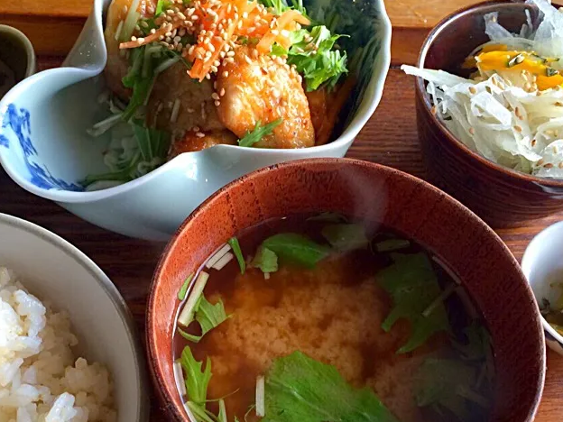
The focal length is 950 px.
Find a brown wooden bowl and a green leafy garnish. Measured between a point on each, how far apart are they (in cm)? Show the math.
Brown wooden bowl: pixel (408, 221), depth ≈ 30.3 cm
Green leafy garnish: pixel (349, 408), depth ≈ 28.8 cm
Difference across the image ≈ 6.1 cm
Depth difference = 30.3 - 28.8 = 1.5 cm
Distance = sqrt(difference across the image^2 + depth difference^2) = sqrt(6.1^2 + 1.5^2) = 6.3 cm
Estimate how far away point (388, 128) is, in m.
0.367
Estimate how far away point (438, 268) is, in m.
0.305
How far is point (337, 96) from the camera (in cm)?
34.5
